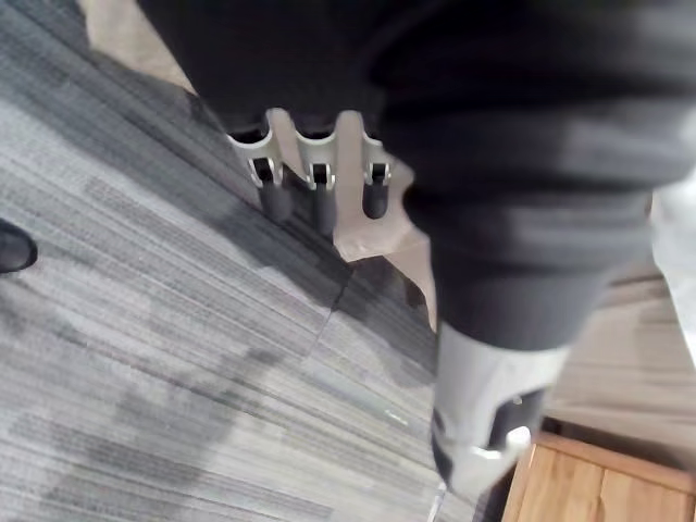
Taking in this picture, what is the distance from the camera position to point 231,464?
534mm

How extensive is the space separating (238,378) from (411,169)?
1.852 feet

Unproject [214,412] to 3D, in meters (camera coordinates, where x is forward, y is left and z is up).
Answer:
(0.525, 0.228, -0.229)

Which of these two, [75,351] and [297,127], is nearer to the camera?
[297,127]

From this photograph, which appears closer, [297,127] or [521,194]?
[521,194]

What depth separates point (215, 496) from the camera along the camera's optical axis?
20.39 inches

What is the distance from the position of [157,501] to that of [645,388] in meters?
0.682

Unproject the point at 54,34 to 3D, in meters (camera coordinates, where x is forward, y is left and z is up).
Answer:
(0.434, 0.409, 0.318)

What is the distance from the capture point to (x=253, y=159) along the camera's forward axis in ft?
0.437

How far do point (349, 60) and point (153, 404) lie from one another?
1.840 feet

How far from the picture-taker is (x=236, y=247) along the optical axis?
1.830ft

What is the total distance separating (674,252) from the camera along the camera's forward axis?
9.04 inches

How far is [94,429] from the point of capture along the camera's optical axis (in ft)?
1.428

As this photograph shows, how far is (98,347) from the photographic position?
1.457ft

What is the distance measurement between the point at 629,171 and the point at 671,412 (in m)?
0.581

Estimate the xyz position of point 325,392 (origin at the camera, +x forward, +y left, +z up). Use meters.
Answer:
(0.646, 0.062, -0.241)

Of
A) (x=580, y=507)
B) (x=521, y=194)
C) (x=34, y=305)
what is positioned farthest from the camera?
(x=580, y=507)

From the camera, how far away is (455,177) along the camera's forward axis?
0.057 m

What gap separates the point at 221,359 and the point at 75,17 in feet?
1.738

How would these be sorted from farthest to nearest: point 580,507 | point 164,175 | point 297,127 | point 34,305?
1. point 580,507
2. point 164,175
3. point 34,305
4. point 297,127

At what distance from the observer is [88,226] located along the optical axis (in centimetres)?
44.6

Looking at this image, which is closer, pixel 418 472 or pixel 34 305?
pixel 34 305

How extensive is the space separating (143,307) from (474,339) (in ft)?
1.739
